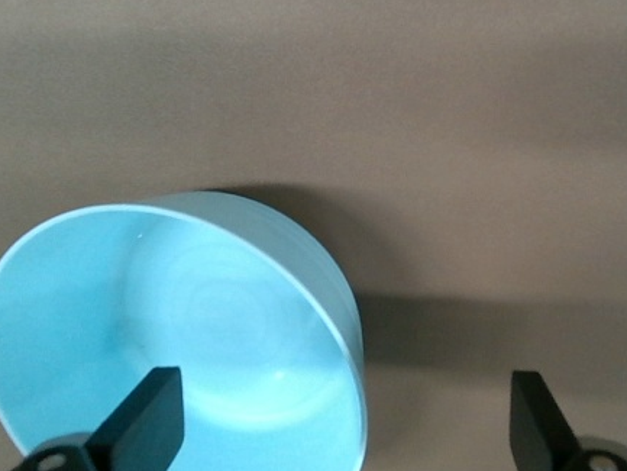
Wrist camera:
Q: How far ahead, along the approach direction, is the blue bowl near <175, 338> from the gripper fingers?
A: 1.7 inches
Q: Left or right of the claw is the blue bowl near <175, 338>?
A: Left
